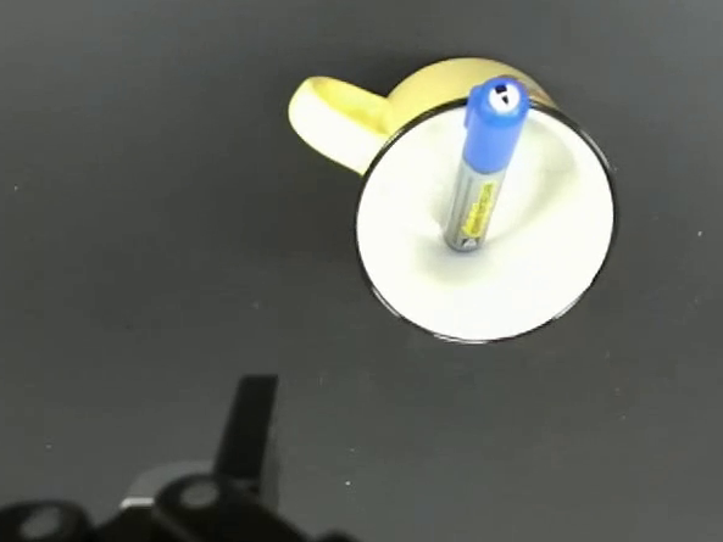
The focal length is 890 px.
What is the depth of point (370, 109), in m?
0.346
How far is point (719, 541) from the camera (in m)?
0.503
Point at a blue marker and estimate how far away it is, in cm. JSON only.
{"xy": [499, 100], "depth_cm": 27.6}
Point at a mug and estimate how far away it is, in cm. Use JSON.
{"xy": [483, 295], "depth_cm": 33.8}
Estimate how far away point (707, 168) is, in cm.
40.0
